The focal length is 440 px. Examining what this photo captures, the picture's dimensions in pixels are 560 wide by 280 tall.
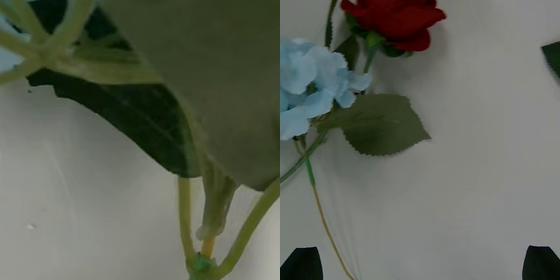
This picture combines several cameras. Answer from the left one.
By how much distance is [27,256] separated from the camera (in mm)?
128

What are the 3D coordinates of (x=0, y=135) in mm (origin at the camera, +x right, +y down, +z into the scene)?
(-40, -1, 127)

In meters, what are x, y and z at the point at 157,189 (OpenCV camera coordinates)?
(0.005, 0.015, 0.132)

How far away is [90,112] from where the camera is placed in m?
0.130

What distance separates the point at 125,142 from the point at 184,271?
0.044m

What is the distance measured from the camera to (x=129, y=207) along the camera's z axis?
13.1 cm

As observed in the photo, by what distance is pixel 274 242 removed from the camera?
13.7 centimetres

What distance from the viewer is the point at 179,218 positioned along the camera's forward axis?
0.436 feet

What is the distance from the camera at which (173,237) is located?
5.22 inches

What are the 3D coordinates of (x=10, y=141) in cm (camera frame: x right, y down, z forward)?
(-3.7, 0.1, 12.7)

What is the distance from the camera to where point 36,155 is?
12.8 cm

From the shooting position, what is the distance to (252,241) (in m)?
0.136

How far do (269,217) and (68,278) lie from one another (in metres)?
0.065

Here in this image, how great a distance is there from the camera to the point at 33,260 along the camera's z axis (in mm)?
128
